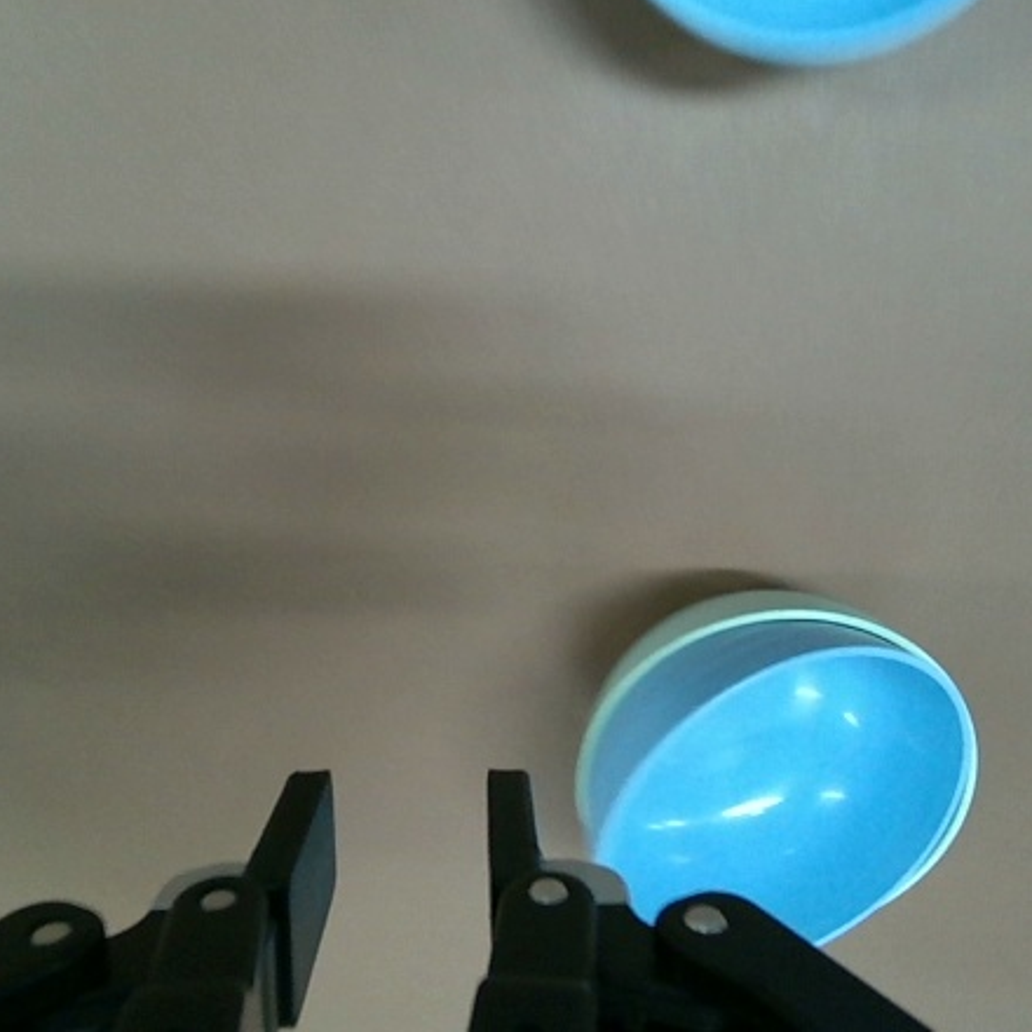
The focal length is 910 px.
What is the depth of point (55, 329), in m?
0.315
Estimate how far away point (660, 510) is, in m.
0.337
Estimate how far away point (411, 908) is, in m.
0.392
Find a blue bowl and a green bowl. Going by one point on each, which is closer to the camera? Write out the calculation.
Blue bowl: pixel (789, 786), depth ≈ 33.9 cm
Green bowl: pixel (629, 718), depth ≈ 29.2 cm
Comparison: 29.2 < 33.9
Closer: green bowl
